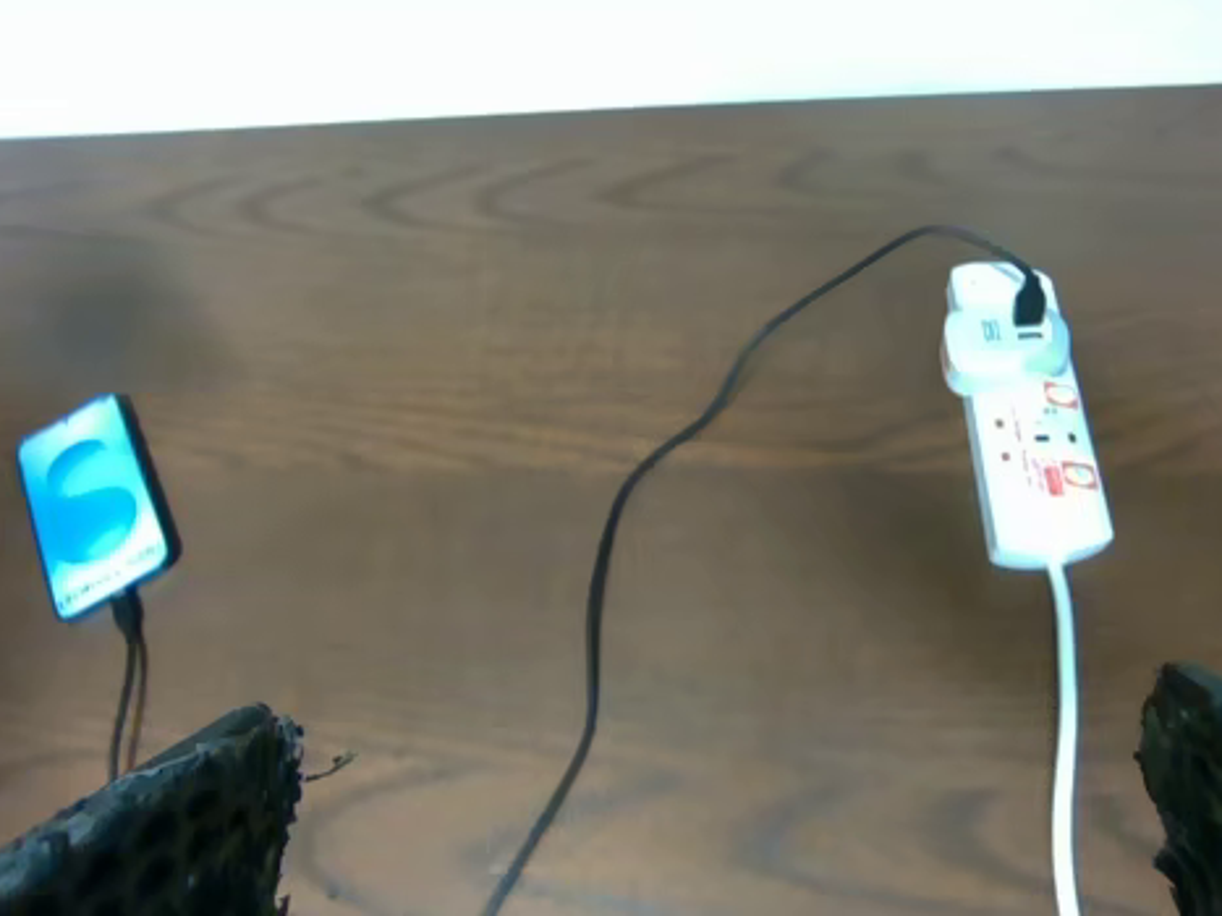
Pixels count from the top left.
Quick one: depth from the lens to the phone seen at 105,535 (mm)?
536mm or so.
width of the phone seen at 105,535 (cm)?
My estimate is 8.4cm.
